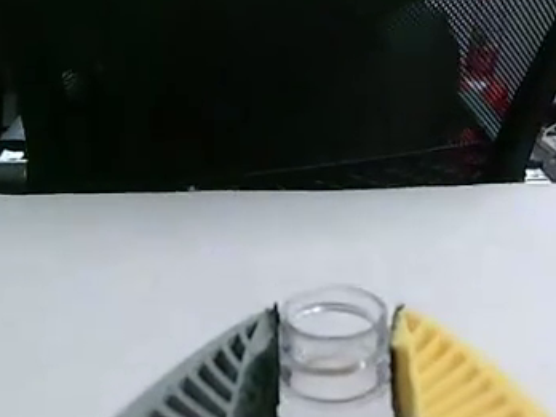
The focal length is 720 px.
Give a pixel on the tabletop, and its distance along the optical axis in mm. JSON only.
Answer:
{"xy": [5, 270], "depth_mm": 354}

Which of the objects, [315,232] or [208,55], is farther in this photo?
[208,55]

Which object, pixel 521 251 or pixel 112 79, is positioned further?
pixel 112 79

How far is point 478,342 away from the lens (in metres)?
0.323

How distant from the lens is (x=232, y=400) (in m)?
0.101

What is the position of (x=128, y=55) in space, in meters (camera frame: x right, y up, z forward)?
(-0.102, 0.105, 0.507)

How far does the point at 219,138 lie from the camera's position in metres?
0.548

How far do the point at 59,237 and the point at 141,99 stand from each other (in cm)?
18.0

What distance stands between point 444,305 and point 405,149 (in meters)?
0.256

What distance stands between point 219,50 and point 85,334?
0.248m

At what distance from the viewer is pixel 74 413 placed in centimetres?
28.4

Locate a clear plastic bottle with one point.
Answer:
(334, 363)

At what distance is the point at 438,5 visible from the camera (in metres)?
0.493

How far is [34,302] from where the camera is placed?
33.5cm

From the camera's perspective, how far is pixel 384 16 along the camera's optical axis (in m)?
0.493

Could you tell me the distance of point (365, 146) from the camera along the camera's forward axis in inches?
22.35

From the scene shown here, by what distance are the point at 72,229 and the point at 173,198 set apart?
0.186 feet

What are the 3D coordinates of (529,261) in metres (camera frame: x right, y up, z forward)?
(0.135, -0.029, 0.378)
